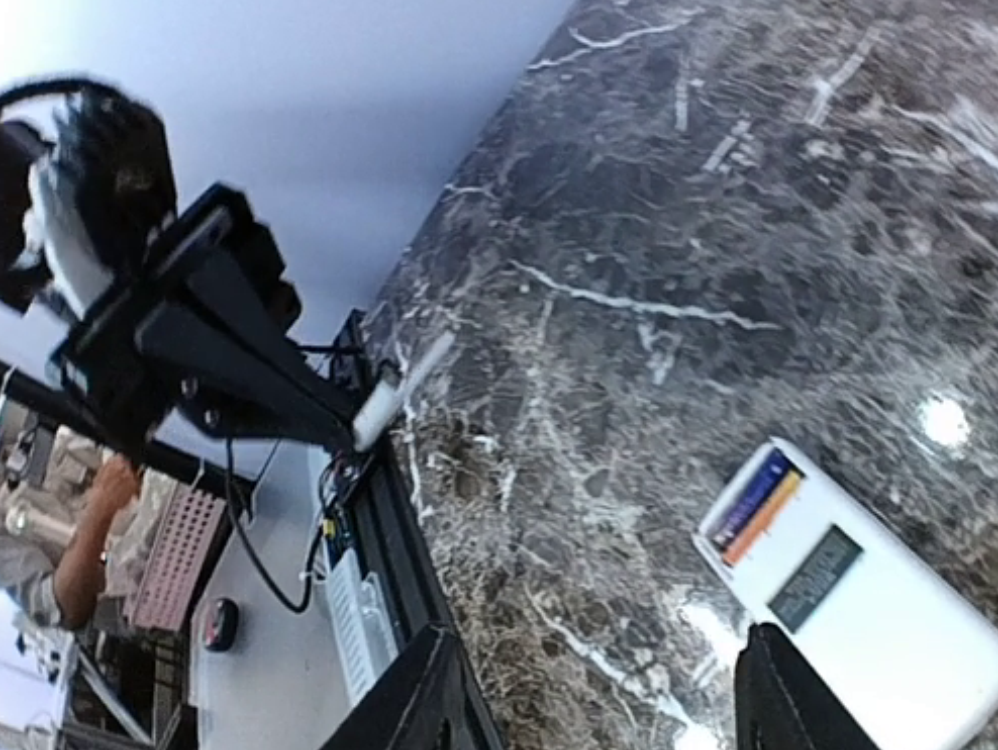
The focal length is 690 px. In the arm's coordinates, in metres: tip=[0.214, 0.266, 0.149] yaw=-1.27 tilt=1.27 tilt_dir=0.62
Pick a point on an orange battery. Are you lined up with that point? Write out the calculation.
Orange battery: at (786, 490)
Spot straight below the gripper: (922, 685)
Error right in the image: about -0.040 m
Error up in the image: about 0.080 m
Image right, in the arm's axes = (cos(yaw), sin(yaw)) = (cos(-1.27), sin(-1.27)) = (0.296, -0.955)
Image up, in the arm's axes = (-sin(yaw), cos(yaw)) = (0.955, 0.296)
Move = error right * image right + error up * image up = -0.040 * (0.296, -0.955) + 0.080 * (0.955, 0.296) = (0.065, 0.062) m
Goal = tip + move = (0.214, 0.266) + (0.065, 0.062) = (0.279, 0.328) m
Length of the move = sqrt(0.065^2 + 0.062^2) = 0.090 m
Lined up (within 0.02 m)? 0.090 >= 0.02, so no
